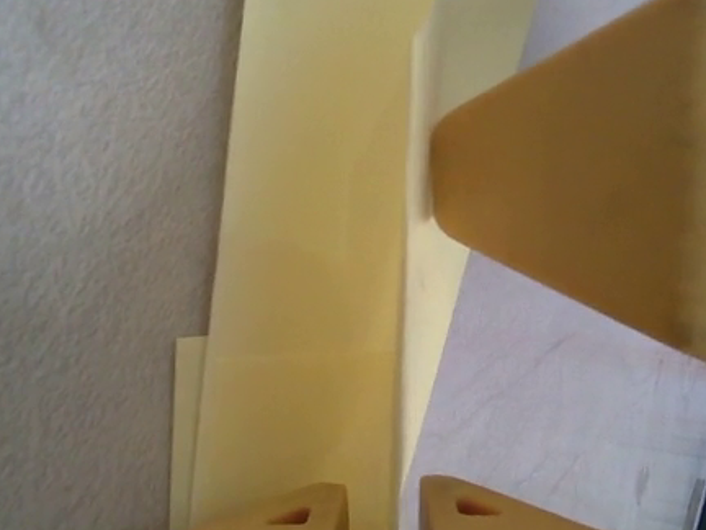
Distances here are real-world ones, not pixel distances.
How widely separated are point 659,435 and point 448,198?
0.282 m

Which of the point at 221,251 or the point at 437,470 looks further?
the point at 437,470

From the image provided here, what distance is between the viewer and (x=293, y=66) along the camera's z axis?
96mm

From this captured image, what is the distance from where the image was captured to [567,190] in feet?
0.215

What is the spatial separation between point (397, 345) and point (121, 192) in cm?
5.5

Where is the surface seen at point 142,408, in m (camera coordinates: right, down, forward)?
(-0.026, 0.018, 0.079)

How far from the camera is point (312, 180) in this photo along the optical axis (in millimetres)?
98

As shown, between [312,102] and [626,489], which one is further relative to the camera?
[626,489]

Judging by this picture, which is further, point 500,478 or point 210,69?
point 500,478

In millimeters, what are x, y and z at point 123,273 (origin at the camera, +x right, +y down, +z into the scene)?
(-27, 1, 76)

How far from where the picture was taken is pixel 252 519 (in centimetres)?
7.8

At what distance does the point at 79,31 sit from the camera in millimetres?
71

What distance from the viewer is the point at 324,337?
0.327ft

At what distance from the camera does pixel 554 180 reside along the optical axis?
6.7 cm

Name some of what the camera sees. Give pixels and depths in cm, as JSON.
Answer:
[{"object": "paper", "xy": [314, 210], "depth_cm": 9.9}]

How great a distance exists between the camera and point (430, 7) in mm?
121

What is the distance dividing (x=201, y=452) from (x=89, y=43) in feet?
0.172

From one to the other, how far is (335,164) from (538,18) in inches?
4.10
